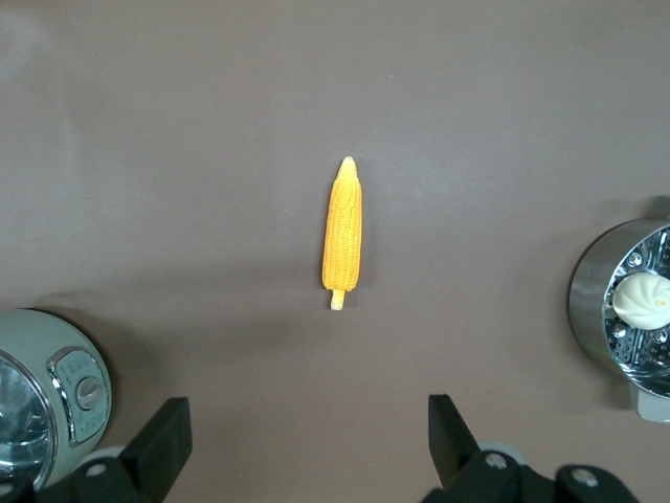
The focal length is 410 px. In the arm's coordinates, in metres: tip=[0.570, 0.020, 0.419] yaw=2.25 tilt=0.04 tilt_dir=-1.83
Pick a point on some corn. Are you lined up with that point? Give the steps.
Corn: pixel (338, 271)
Spot straight below the gripper: (333, 272)
Gap right in the picture ≈ 0.007 m
Gap up in the picture ≈ 0.001 m
Picture right, in the arm's axes = (cos(yaw), sin(yaw)) = (cos(2.25), sin(2.25)) = (-0.628, 0.778)
Picture up, in the arm's axes = (-sin(yaw), cos(yaw)) = (-0.778, -0.628)
Move = gap right · picture right + gap up · picture up = 0.007 · (-0.628, 0.778) + 0.001 · (-0.778, -0.628) = (-0.005, 0.005) m
New position = tip + move = (0.570, 0.020) + (-0.005, 0.005) = (0.565, 0.025) m
Distance to move = √((-0.005)² + 0.005²) = 0.007 m
Lined up (within 0.02 m)? 0.007 < 0.02, so yes
